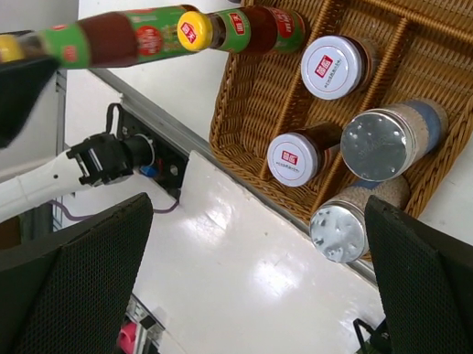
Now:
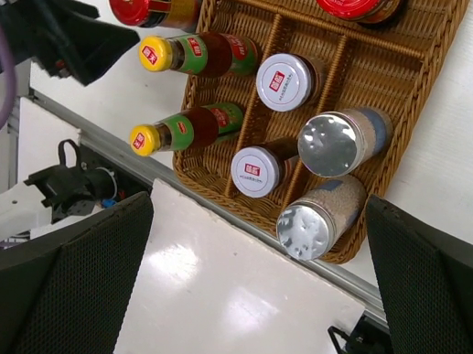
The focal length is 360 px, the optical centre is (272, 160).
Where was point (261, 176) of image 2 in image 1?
[298, 165]
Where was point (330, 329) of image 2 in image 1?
[356, 321]
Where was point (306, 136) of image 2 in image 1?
[350, 134]
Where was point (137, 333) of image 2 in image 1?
[168, 293]
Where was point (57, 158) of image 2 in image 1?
[104, 121]
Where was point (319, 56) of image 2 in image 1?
[373, 37]
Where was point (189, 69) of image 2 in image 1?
[230, 47]
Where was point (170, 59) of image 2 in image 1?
[210, 37]
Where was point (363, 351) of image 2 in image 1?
[387, 347]
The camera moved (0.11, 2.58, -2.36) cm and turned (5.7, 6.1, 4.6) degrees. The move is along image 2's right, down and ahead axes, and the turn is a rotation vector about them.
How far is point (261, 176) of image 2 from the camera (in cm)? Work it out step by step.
In image 1: (298, 165)
Lens distortion: small
With the camera's turn undone = (298, 165) rotated by (-5.7, -6.1, -4.6) degrees = (261, 200)
Shift in y = 200 - 176 = 24 px
Pixels from centre = 200 - 160 = 40 px
Depth = (focal length × move down - pixels from centre × move ahead) / shift = (360 × 2.58 - 40 × (-2.36)) / 24 = (928.8 - (-94.4)) / 24 = 1023.2 / 24 = 42.6 cm
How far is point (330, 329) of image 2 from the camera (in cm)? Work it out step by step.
In image 1: (356, 321)
Lens distortion: small
With the camera's turn undone = (356, 321) rotated by (-5.7, -6.1, -4.6) degrees = (334, 356)
Shift in y = 356 - 329 = 27 px
Pixels from centre = 356 - 160 = 196 px
Depth = (focal length × move down - pixels from centre × move ahead) / shift = (360 × 2.58 - 196 × (-2.36)) / 27 = (928.8 - (-462.56)) / 27 = 1391.36 / 27 = 51.5 cm
